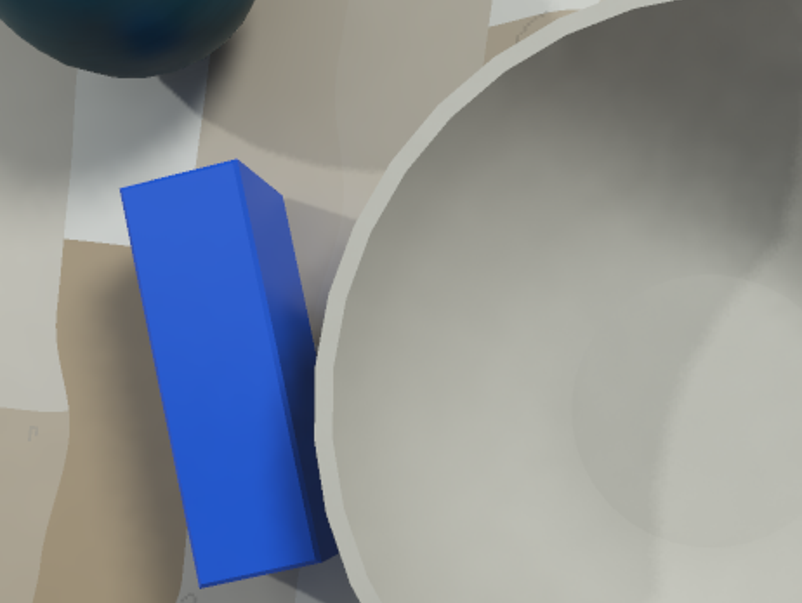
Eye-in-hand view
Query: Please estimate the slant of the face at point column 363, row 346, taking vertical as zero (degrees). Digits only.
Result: 17
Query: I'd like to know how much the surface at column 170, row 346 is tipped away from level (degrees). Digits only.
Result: 0
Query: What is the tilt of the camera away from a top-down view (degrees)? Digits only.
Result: 13
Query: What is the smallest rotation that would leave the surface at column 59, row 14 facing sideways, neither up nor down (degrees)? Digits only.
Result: 27
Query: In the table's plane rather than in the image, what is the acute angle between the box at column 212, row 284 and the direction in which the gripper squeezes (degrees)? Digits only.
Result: 77
